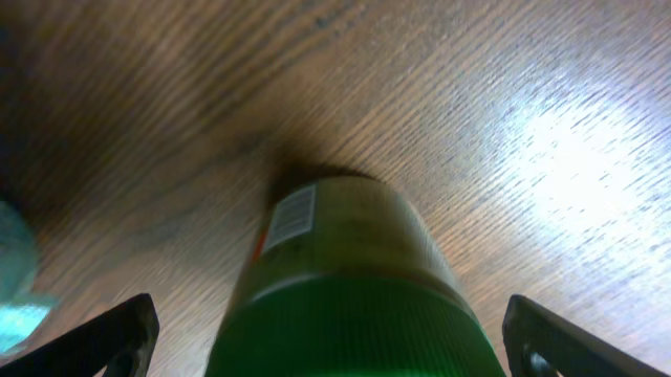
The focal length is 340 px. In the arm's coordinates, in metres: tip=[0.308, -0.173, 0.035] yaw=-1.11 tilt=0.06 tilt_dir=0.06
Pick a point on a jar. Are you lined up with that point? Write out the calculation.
Jar: pixel (347, 272)
Going straight down, the gripper lands at: (330, 236)
Offset right in the image ≈ 0.003 m
Offset up in the image ≈ 0.027 m (measured parallel to the ground, though from here the point appears below the landing spot)
Image right, in the arm's axes = (cos(yaw), sin(yaw)) = (cos(-1.11), sin(-1.11)) = (0.445, -0.896)
Image up, in the arm's axes = (-sin(yaw), cos(yaw)) = (0.896, 0.445)
Move = offset right * image right + offset up * image up = 0.003 * (0.445, -0.896) + 0.027 * (0.896, 0.445) = (0.026, 0.009) m
New position = tip + move = (0.308, -0.173) + (0.026, 0.009) = (0.334, -0.164) m
Distance to move = sqrt(0.026^2 + 0.009^2) = 0.028 m
Lined up (within 0.02 m)? 0.028 >= 0.02, so no
